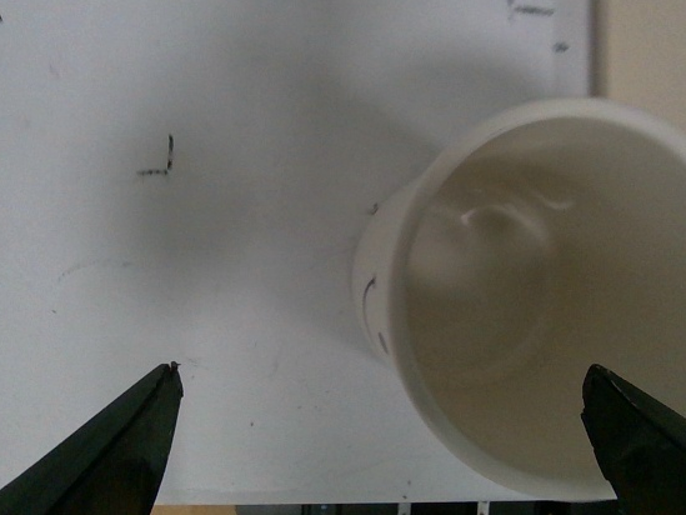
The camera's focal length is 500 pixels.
How far is point (53,113) from where the picture was taken, in cm? Just the number.
Answer:
18.4
Point (481,350) from point (539,69), distance, in cm? Just the number.
Answer:
11.9
From where this photo was taken, how far away is point (46,3), in cm? Just the number.
Answer:
18.4
How far does point (671,180) sit from point (46,3), in cm? Just the number.
Answer:
21.8
Give me the depth of point (539,69). Use cm. Just the number.
Answer:
20.9
What's the 3D distance point (556,328) to point (53,113), in cm? Just the number.
Answer:
20.9
Could you check which is nearer to the camera, point (671,180) or point (475,115)?
Answer:
point (671,180)
Estimate the camera's range to point (556,328). Use cm. Just the number.
Answer:
19.4
